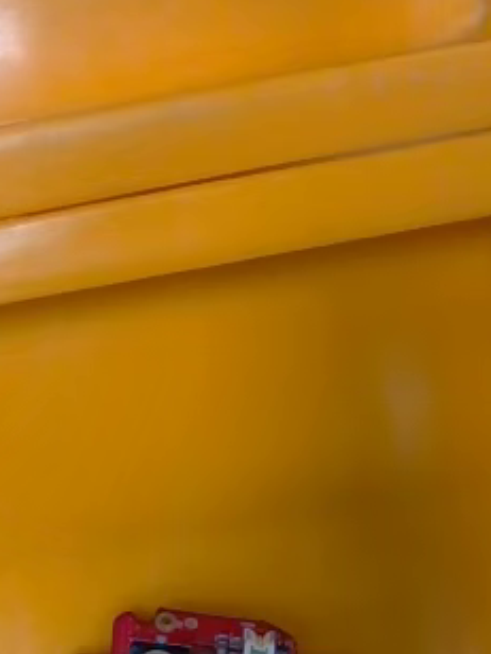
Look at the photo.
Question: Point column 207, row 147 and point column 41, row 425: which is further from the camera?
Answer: Point column 41, row 425, by depth.

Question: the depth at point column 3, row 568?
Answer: Approximately 227 millimetres.

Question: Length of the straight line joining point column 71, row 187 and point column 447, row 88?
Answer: The distance is about 70 millimetres.

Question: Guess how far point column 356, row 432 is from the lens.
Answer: About 235 millimetres from the camera.

